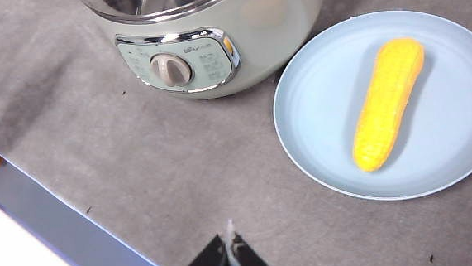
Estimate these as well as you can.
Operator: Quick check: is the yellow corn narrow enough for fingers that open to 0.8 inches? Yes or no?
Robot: No.
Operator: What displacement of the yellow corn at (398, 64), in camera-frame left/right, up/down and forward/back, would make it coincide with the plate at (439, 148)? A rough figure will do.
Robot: Right: 1 inch, down: 3 inches and back: 0 inches.
